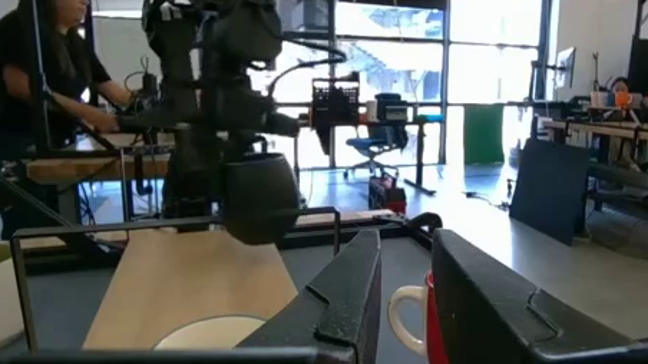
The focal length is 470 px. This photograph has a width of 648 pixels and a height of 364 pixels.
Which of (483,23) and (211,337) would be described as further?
(483,23)

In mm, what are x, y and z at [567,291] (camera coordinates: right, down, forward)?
(1126, 508, 2059)

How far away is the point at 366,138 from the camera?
12.096ft

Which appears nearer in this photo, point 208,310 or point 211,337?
point 211,337

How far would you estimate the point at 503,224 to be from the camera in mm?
3092

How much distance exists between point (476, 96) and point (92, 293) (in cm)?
378.5

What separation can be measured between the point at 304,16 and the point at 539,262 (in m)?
2.548

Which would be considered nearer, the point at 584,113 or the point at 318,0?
the point at 584,113

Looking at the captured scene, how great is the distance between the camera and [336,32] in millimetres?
3770

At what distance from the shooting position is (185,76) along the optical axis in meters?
0.760

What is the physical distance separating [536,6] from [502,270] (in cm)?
440.7

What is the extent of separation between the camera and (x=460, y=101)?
154.82 inches

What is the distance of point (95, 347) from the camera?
1.370 ft

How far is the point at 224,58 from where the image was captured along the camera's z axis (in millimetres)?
533

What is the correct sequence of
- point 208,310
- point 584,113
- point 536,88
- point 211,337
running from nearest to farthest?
point 211,337 → point 208,310 → point 584,113 → point 536,88

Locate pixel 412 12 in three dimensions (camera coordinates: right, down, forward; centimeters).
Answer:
(73.5, -140.8, 378.9)

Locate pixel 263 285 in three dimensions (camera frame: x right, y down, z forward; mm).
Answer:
(-67, 117, 538)

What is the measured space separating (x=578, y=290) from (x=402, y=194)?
1.453 metres

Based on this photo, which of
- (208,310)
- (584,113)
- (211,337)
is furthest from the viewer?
(584,113)

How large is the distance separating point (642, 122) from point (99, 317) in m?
2.961

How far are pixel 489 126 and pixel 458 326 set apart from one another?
394.9cm

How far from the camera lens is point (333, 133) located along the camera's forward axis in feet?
11.964

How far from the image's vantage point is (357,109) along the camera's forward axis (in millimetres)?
3584
